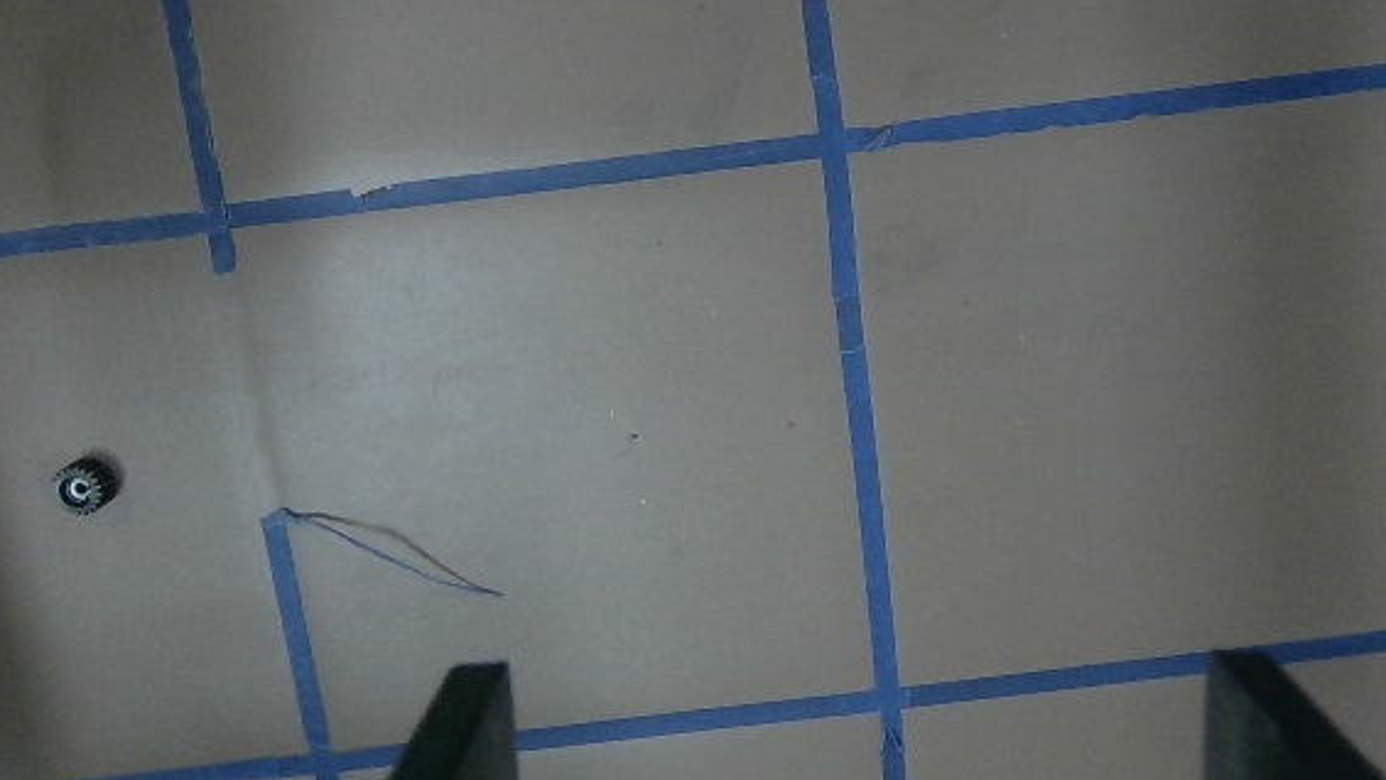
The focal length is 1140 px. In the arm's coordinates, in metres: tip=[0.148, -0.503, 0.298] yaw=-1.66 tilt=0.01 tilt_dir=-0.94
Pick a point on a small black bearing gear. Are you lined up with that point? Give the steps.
Small black bearing gear: at (89, 481)
Where the gripper would land: (793, 337)
Error right in the picture ≈ -0.288 m
Error up in the picture ≈ -0.053 m
Picture right, in the arm's axes = (cos(yaw), sin(yaw)) = (cos(-1.66), sin(-1.66)) = (-0.089, -0.996)
Picture up, in the arm's axes = (-sin(yaw), cos(yaw)) = (0.996, -0.089)
Move = error right * picture right + error up * picture up = -0.288 * (-0.089, -0.996) + (-0.053) * (0.996, -0.089) = (-0.027, 0.292) m
New position = tip + move = (0.148, -0.503) + (-0.027, 0.292) = (0.121, -0.211) m
Distance to move = sqrt((-0.027)^2 + 0.292^2) = 0.293 m
Lined up (within 0.02 m)? 0.293 >= 0.02, so no
